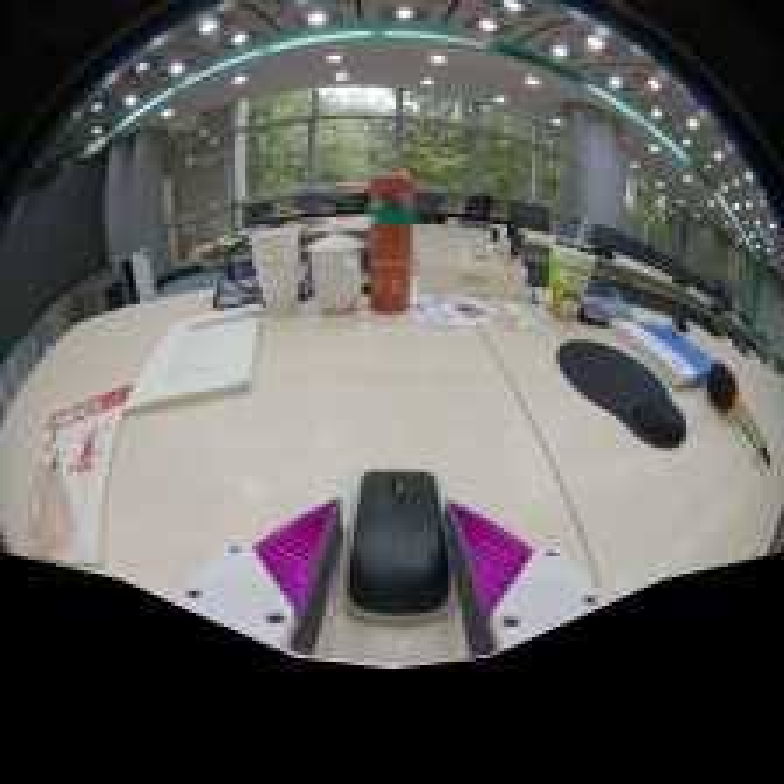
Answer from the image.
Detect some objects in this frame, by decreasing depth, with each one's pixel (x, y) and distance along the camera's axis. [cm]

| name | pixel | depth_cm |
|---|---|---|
| beige box | [449, 264] | 55.6 |
| colorful sticker sheet | [428, 309] | 49.3 |
| white paper cup | [568, 271] | 41.4 |
| white lidded mug | [334, 257] | 40.5 |
| white lidded mug | [274, 250] | 39.1 |
| red bottle | [393, 190] | 36.4 |
| white notepad | [204, 355] | 34.8 |
| black mouse pad | [617, 383] | 33.2 |

